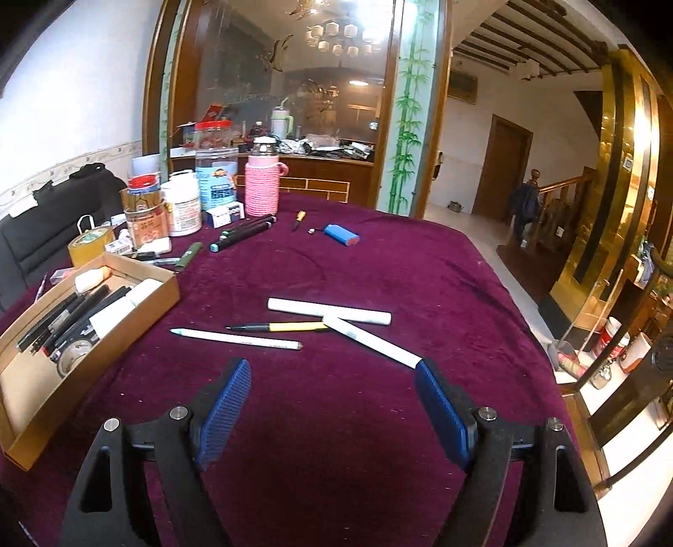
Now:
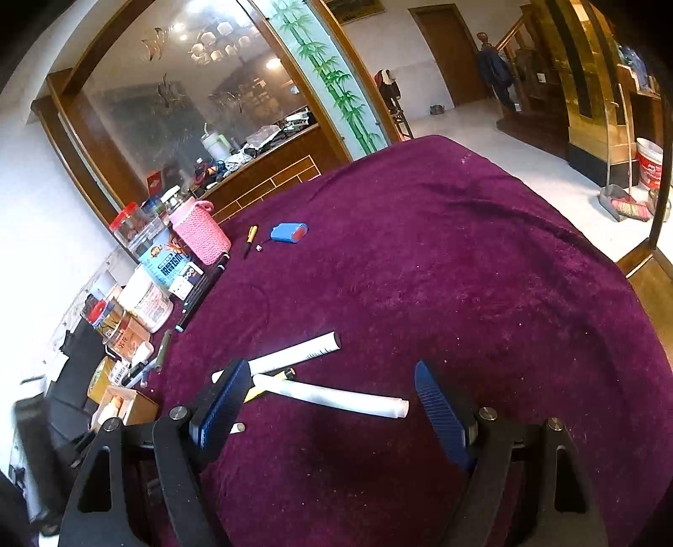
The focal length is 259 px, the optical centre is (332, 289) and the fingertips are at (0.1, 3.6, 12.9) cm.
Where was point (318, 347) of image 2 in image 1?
[378, 317]
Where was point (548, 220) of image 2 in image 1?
[520, 320]
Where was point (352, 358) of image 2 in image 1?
[395, 334]
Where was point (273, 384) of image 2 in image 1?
[340, 325]
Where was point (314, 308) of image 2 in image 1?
[365, 295]
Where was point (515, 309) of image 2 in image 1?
[490, 350]
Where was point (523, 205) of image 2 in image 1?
[509, 307]
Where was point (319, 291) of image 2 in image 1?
[370, 287]
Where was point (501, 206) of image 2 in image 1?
[497, 300]
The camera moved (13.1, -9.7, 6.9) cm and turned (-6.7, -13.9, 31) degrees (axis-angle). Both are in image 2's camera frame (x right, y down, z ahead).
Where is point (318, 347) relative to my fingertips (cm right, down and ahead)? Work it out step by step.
Match in image 1: (378, 317)
Lens distortion: small
Corrected for the turn = (378, 317) rotated by (6.7, 13.9, -31) degrees = (444, 241)
Parallax in x = 444 - 318 = 126 px
Pixels from centre = 444 - 332 = 112 px
Depth = (focal length * move right - pixels from centre * move ahead) / parallax = (259 * 13.1 - 112 * 6.9) / 126 = (3392.9 - 772.8) / 126 = 2620.1 / 126 = 20.8 cm
Right of the camera = (x - centre x) * depth / focal length = (318 - 332) * 20.8 / 259 = -1.1 cm
Down from the camera = (y - centre y) * depth / focal length = (347 - 289) * 20.8 / 259 = 4.7 cm
Offset = (right, down, depth) - fingertips = (-1.1, 4.7, 20.8) - (0.1, 3.6, 12.9) = (-1.2, 1.1, 7.9) cm
Between the fingers? no
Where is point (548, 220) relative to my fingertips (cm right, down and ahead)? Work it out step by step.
Match in image 1: (520, 320)
Lens distortion: too large to triangulate
Depth ≈ 17.1 cm
Right of the camera ≈ 20.1 cm
Down from the camera ≈ -6.4 cm
Offset = (right, down, depth) - fingertips = (20.1, -6.4, 17.1) - (0.1, 3.6, 12.9) = (20.0, -10.0, 4.2) cm
Between the fingers? no
